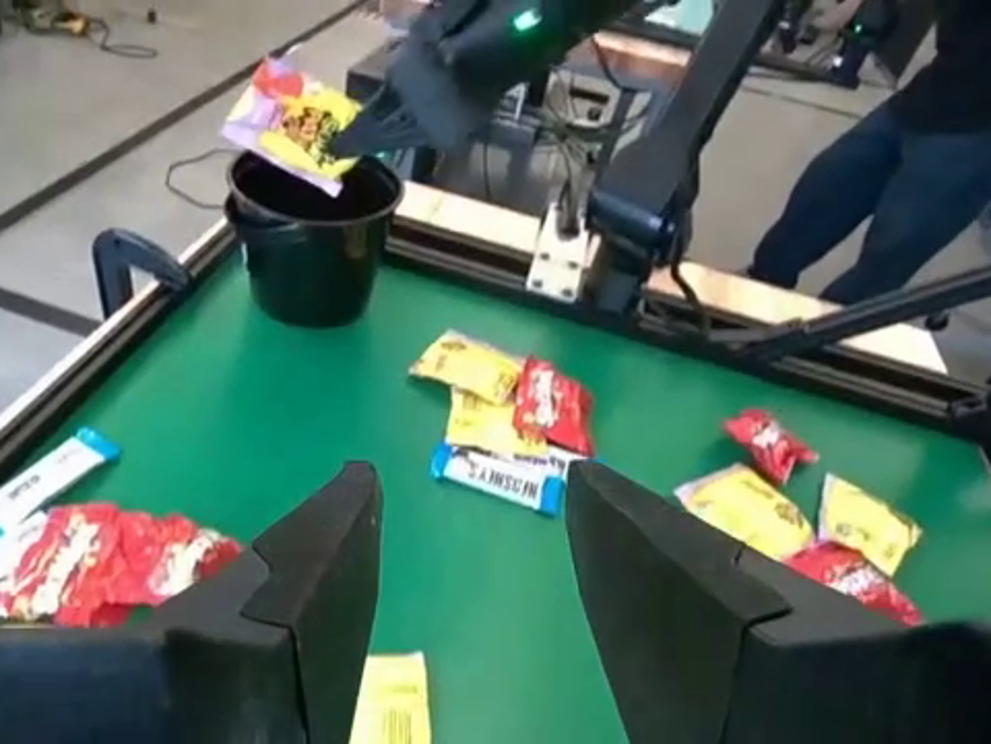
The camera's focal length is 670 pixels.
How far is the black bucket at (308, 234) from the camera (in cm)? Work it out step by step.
Actual size: about 11.8 cm
Edge pixels: (237, 239), (384, 241)
Apparent size = sqrt((384 - 237)^2 + (241 - 239)^2) = 147 px
Distance from the camera = focal length * actual size / apparent size = 670 * 11.8 / 147 = 53.8 cm
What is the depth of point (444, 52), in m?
0.305
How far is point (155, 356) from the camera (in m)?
0.539
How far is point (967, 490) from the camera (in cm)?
55.7
